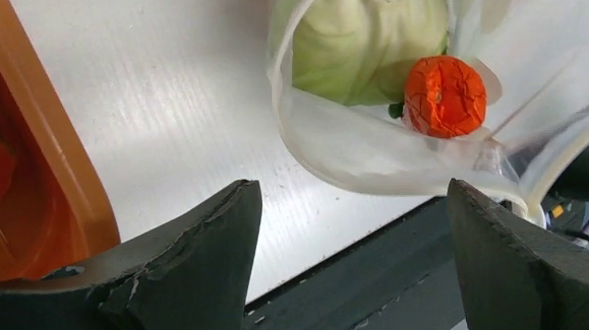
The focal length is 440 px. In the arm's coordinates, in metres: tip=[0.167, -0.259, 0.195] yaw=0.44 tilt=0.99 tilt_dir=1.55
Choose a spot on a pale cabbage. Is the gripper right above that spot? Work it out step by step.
Pale cabbage: pixel (368, 24)
Going straight down, the gripper lands at: (208, 159)
Offset right in the image ≈ 0.037 m
Offset up in the image ≈ 0.070 m
Image right, in the arm's axes = (cos(yaw), sin(yaw)) = (cos(0.44), sin(0.44)) = (0.905, 0.426)
Image up, in the arm's axes = (-sin(yaw), cos(yaw)) = (-0.426, 0.905)
Move = offset right · image right + offset up · image up = 0.037 · (0.905, 0.426) + 0.070 · (-0.426, 0.905) = (0.004, 0.079) m
Target = tip + move = (0.167, -0.259) + (0.004, 0.079) = (0.171, -0.180) m
Length of the move = √(0.004² + 0.079²) = 0.079 m
Lined up (within 0.02 m)? 0.079 ≥ 0.02, so no
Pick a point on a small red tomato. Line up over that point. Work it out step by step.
Small red tomato: pixel (443, 95)
Going straight down, the gripper lands at: (208, 159)
Offset right in the image ≈ 0.059 m
Offset up in the image ≈ 0.036 m
Image right, in the arm's axes = (cos(yaw), sin(yaw)) = (cos(0.44), sin(0.44)) = (0.905, 0.426)
Image up, in the arm's axes = (-sin(yaw), cos(yaw)) = (-0.426, 0.905)
Move = offset right · image right + offset up · image up = 0.059 · (0.905, 0.426) + 0.036 · (-0.426, 0.905) = (0.038, 0.058) m
Target = tip + move = (0.167, -0.259) + (0.038, 0.058) = (0.205, -0.201) m
Length of the move = √(0.038² + 0.058²) = 0.069 m
Lined up before the move (within 0.02 m)? 0.069 ≥ 0.02, so no
